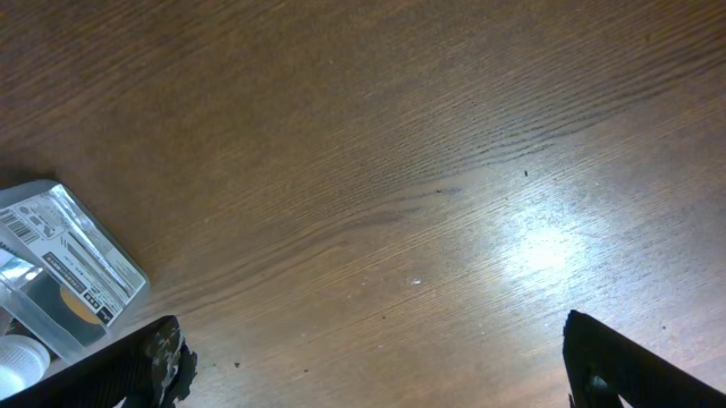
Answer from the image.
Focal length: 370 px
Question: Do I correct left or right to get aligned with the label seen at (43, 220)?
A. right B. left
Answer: B

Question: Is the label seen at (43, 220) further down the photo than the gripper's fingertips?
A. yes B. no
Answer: B

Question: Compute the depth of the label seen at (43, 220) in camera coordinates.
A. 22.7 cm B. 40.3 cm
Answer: A

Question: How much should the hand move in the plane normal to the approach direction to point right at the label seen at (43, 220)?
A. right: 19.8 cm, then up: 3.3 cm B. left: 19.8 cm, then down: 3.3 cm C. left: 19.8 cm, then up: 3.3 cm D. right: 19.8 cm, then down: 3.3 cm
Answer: B

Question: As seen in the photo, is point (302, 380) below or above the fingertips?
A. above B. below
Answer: B

